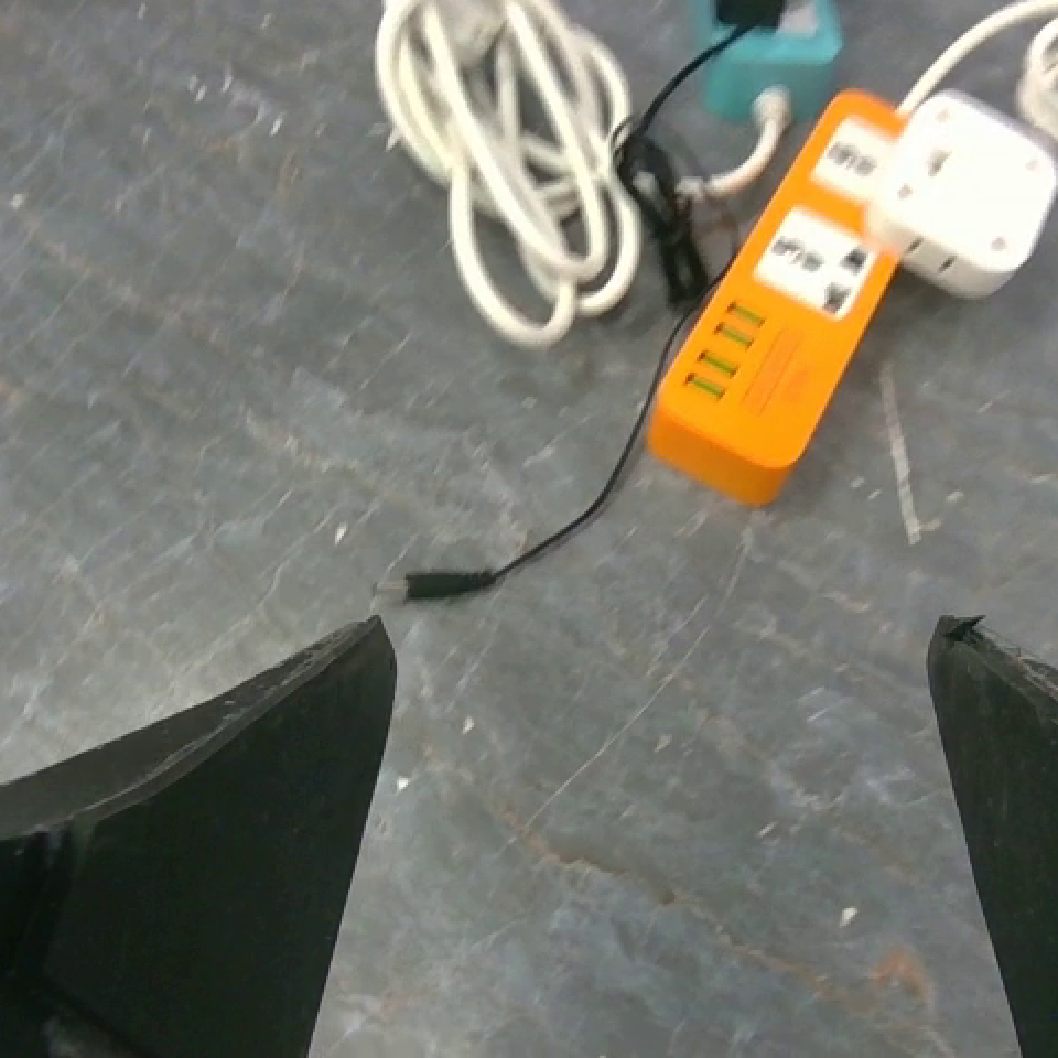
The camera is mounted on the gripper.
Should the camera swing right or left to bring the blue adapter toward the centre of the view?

Right

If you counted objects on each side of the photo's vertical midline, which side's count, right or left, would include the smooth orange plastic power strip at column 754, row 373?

Right

